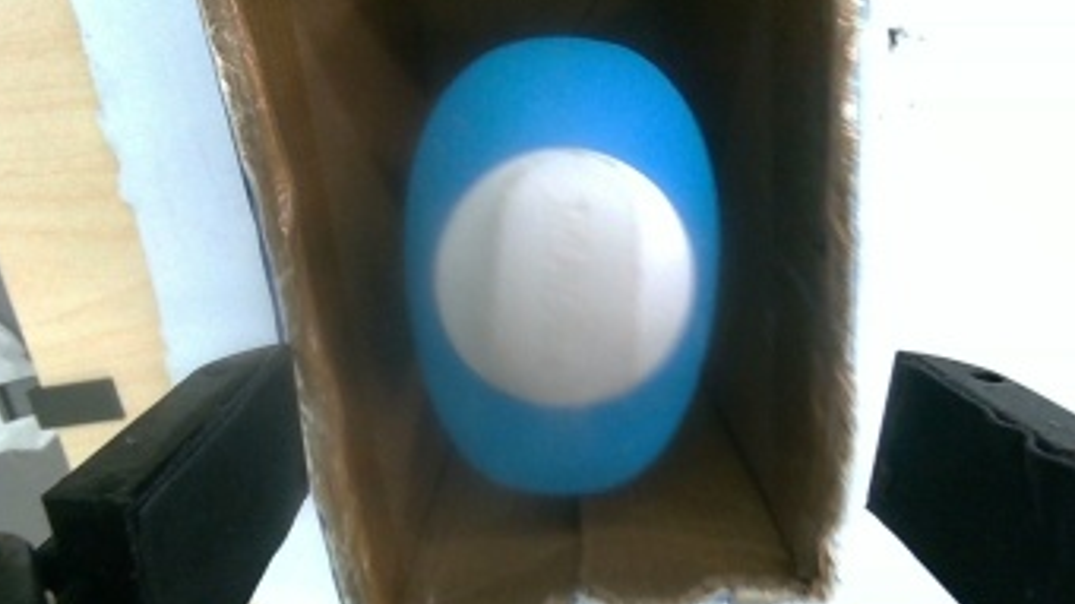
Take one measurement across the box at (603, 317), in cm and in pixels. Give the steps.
Real size ≈ 9.6 cm
Opposite edges: (286, 317), (848, 317)
Size in pixels = 848 − 286 = 562 px
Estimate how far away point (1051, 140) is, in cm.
25.5
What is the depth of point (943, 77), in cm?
25.1
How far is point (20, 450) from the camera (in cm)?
109.4
